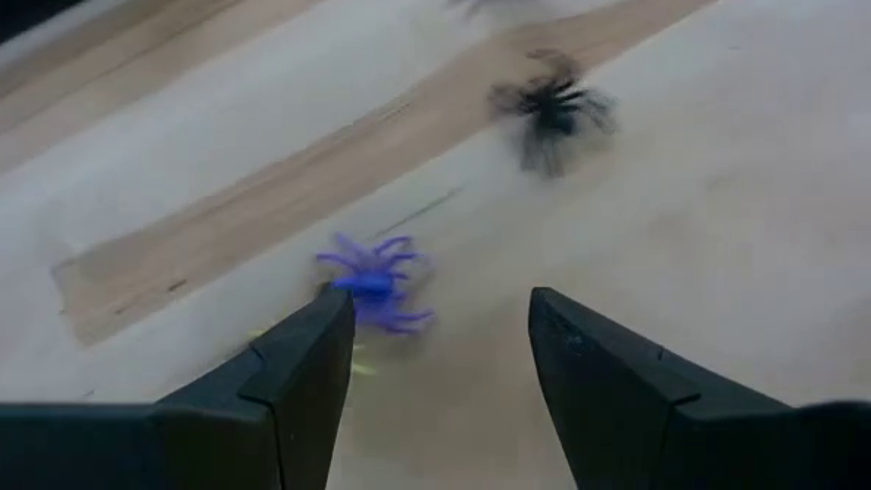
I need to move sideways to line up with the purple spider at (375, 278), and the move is 17 mm to the left.
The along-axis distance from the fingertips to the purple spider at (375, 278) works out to 16 mm.
